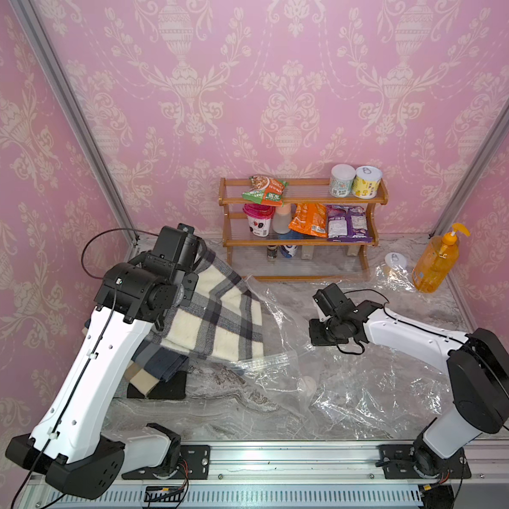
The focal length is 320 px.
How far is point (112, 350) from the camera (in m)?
0.395
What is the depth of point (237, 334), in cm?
79.5
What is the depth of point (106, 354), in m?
0.393
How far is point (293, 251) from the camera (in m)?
1.106
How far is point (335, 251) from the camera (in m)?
1.184
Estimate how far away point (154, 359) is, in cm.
82.2
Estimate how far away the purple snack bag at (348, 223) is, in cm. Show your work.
True size ≈ 12.7 cm
Endpoints: (328, 223), (367, 223)
Size in pixels = 367 - 328 = 39 px
Distance from the camera = focal length × true size / size in pixels = 320 × 12.7 / 39 = 104.2 cm
